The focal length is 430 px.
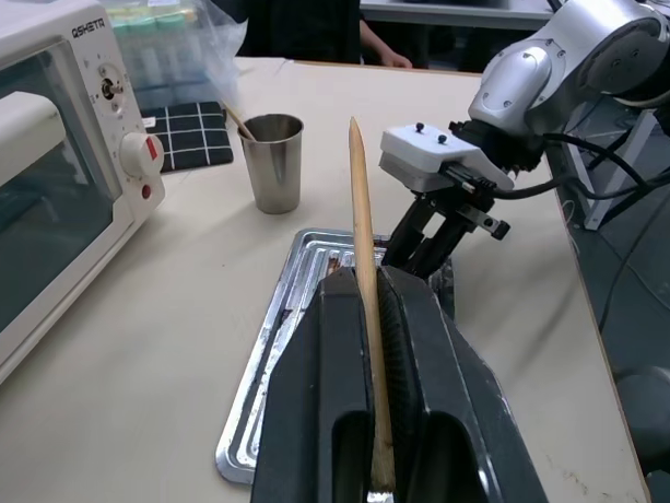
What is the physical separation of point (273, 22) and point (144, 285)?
78.7 cm

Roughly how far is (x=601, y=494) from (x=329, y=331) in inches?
10.05

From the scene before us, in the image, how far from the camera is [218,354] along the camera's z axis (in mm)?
305

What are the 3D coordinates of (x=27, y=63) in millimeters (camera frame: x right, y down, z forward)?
(-177, -108, 246)

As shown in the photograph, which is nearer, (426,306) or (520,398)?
(426,306)

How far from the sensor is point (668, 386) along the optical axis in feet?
1.268

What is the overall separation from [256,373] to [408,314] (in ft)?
0.784

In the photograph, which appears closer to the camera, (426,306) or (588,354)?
(426,306)

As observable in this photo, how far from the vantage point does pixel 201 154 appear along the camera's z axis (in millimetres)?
501

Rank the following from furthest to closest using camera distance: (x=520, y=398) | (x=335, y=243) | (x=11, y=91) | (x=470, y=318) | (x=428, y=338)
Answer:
(x=335, y=243) > (x=470, y=318) > (x=520, y=398) > (x=11, y=91) > (x=428, y=338)

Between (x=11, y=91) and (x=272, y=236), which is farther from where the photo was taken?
(x=272, y=236)

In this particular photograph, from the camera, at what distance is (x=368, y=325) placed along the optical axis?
8.2cm

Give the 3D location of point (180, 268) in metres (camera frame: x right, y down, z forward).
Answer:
(-0.135, 0.015, 0.376)

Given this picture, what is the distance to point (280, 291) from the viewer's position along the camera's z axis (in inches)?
13.81

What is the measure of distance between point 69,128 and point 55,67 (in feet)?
0.132

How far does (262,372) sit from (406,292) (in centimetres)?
23.4

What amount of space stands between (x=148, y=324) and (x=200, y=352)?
0.179 ft

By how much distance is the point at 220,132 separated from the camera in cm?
53.3

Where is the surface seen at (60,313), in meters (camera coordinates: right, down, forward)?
(-0.188, 0.042, 0.291)

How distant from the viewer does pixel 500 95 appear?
0.292m

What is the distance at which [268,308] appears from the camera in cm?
33.6

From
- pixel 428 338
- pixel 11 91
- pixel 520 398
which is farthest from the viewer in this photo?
pixel 520 398

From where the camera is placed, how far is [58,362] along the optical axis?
30.2cm
